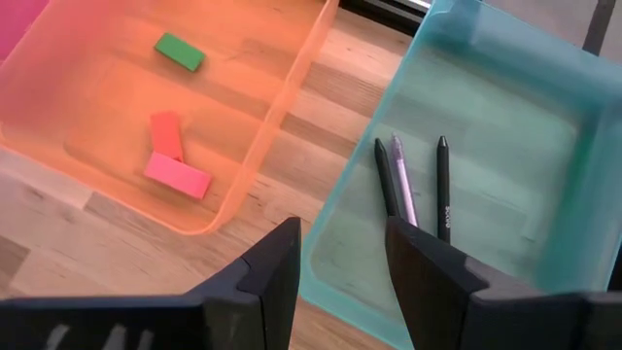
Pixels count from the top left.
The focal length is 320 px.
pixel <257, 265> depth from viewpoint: 6.9 cm
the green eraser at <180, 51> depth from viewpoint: 28.9 cm
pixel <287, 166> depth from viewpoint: 27.9 cm
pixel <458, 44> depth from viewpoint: 29.3 cm
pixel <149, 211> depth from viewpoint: 26.5 cm
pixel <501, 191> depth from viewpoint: 28.1 cm
